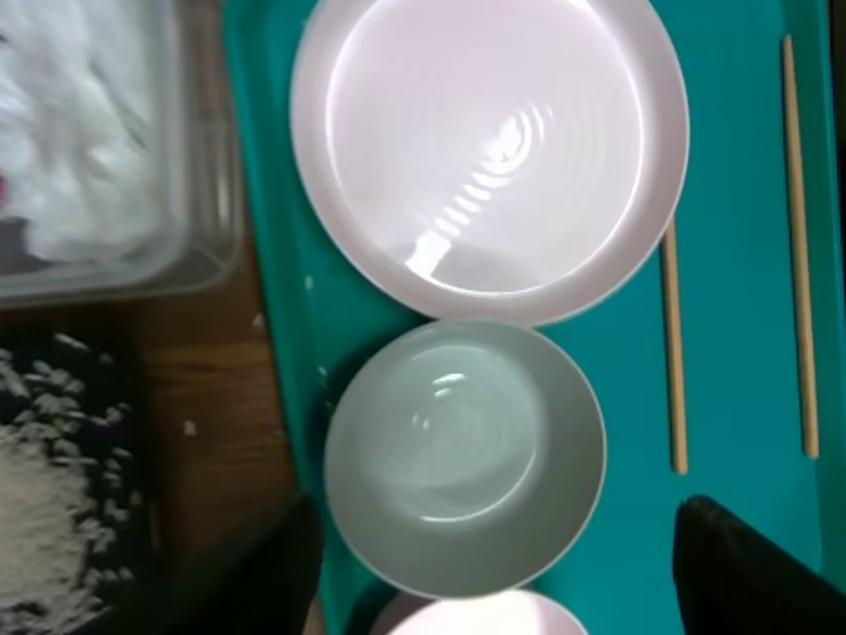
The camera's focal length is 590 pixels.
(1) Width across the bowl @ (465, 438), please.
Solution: 120 mm
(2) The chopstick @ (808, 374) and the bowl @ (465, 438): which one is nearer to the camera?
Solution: The bowl
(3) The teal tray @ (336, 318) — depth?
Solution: 277 mm
